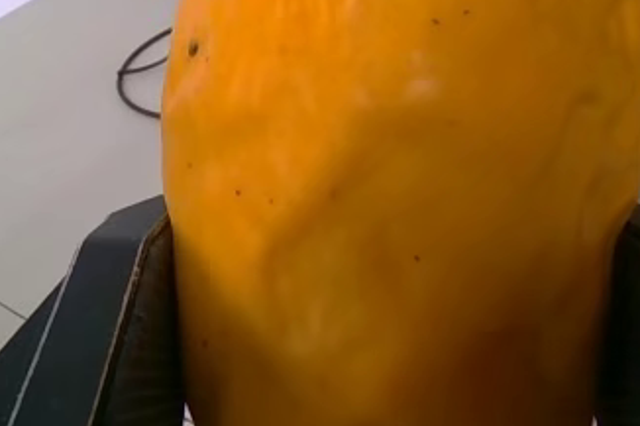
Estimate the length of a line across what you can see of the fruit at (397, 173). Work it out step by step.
Actual size: about 4.6 cm
Endpoints: (164, 136), (631, 210)
Size in pixels = sqrt((631 - 164)^2 + (210 - 136)^2) = 473 px
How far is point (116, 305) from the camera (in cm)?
6.8
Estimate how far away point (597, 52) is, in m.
0.07
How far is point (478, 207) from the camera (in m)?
0.07
